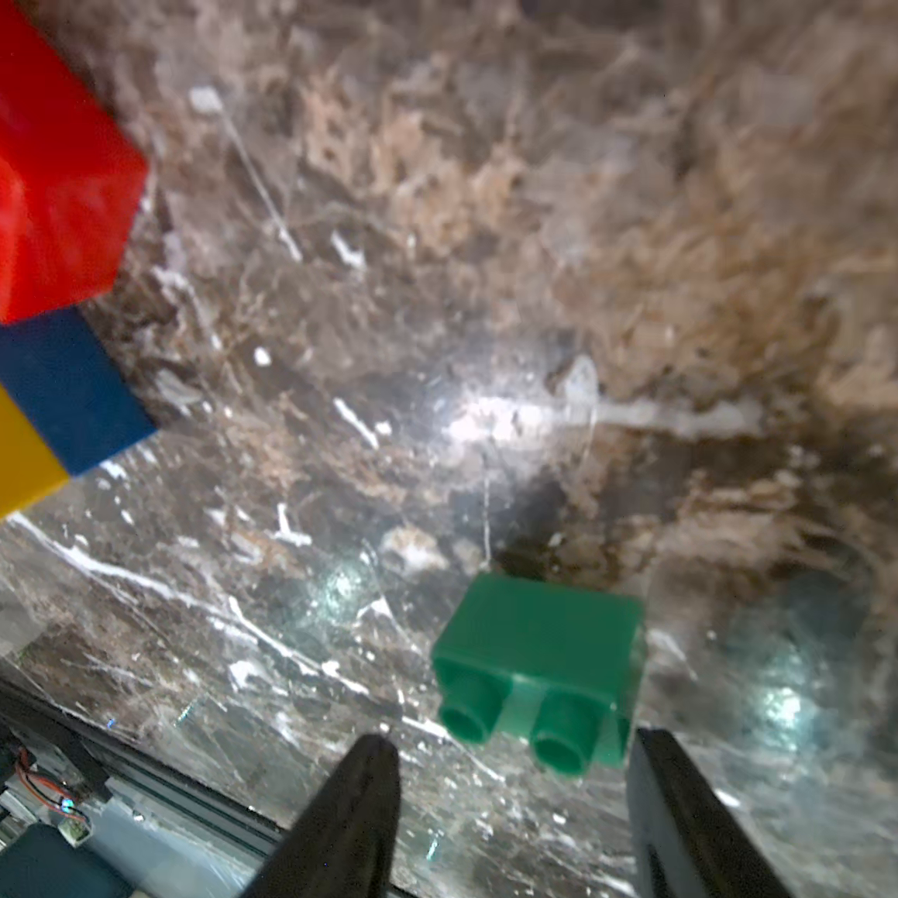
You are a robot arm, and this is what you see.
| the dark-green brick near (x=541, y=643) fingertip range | 27 millimetres |
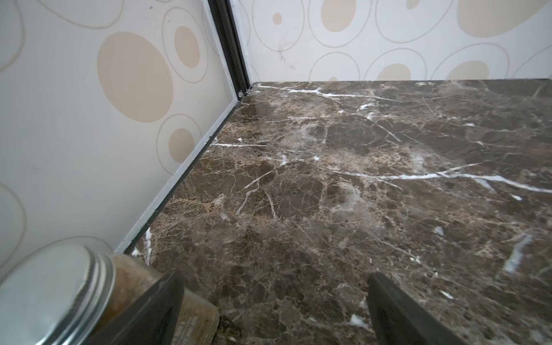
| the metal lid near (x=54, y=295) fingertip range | 85 millimetres |
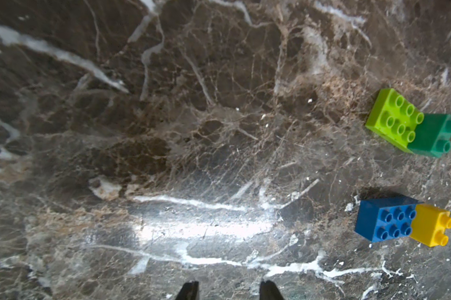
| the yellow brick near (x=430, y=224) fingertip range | 208 millimetres |
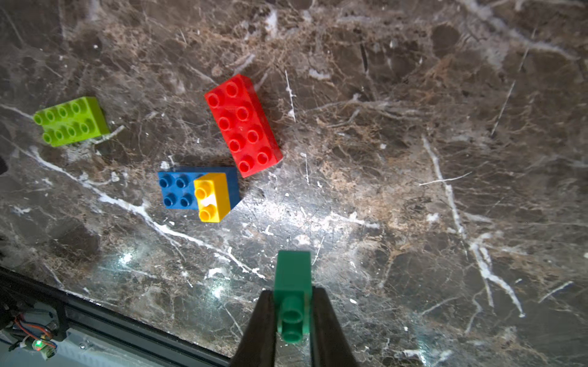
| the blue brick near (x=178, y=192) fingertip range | 139 millimetres |
